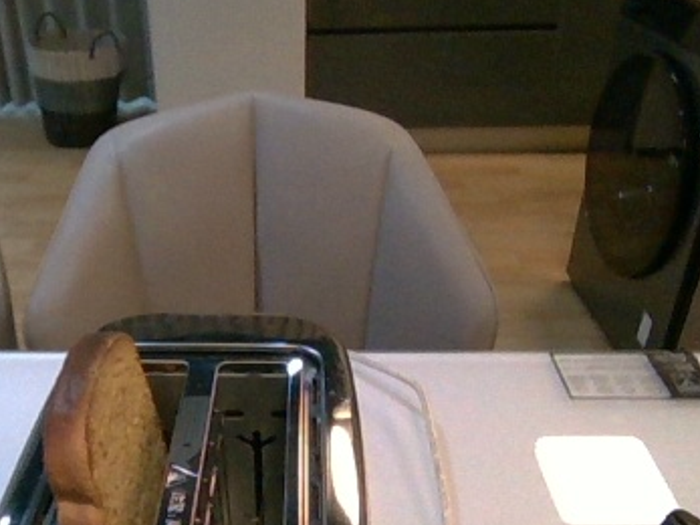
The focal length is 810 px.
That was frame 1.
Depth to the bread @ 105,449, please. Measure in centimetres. 30.8
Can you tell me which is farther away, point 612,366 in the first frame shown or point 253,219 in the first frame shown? point 253,219 in the first frame shown
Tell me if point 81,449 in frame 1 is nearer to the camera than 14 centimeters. no
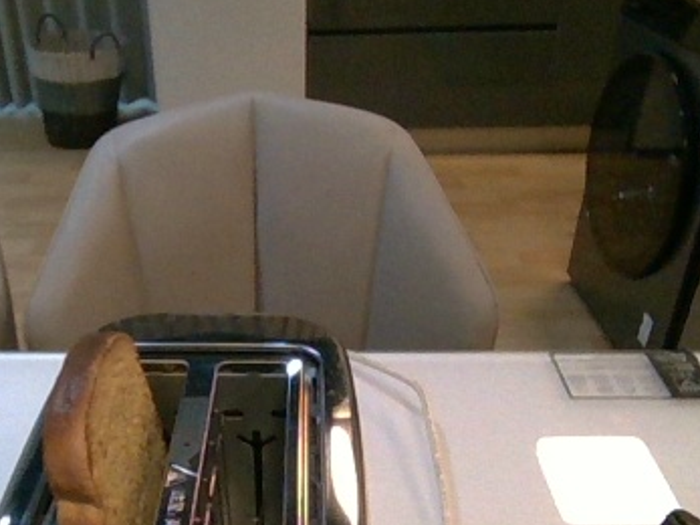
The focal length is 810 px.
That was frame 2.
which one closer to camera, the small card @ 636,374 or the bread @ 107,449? bread
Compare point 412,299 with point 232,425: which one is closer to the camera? point 232,425
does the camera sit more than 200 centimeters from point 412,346 no
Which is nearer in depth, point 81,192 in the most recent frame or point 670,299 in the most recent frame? point 81,192 in the most recent frame
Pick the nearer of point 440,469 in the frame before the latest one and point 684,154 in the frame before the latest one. point 440,469 in the frame before the latest one
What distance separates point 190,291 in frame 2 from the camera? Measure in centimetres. 90.8
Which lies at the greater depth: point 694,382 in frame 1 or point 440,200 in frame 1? point 440,200 in frame 1
